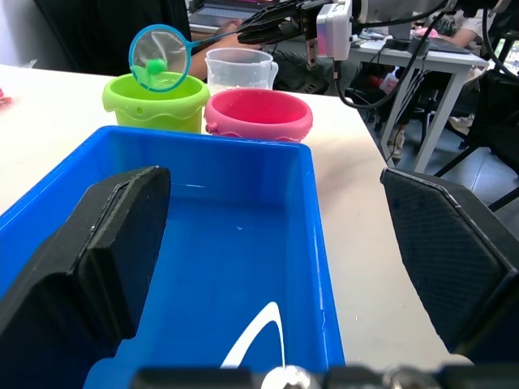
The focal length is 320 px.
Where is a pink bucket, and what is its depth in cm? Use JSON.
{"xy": [255, 113], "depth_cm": 36.9}
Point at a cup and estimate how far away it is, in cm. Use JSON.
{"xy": [255, 69], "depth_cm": 37.5}
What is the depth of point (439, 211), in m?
0.070
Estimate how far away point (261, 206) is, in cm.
31.9
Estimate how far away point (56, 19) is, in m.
0.858
